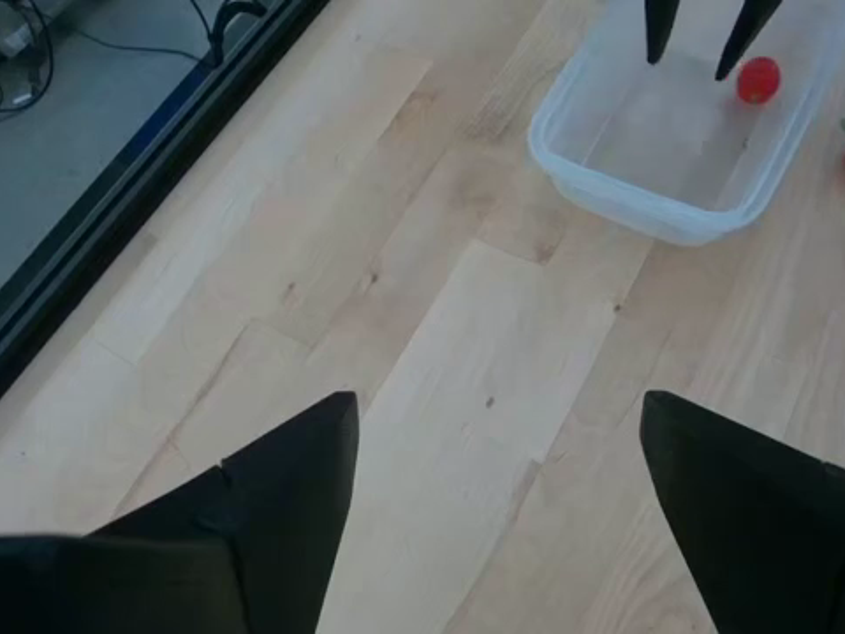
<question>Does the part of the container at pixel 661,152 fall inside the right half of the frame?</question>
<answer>yes</answer>
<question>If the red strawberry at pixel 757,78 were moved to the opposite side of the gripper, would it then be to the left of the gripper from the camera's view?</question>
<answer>yes</answer>
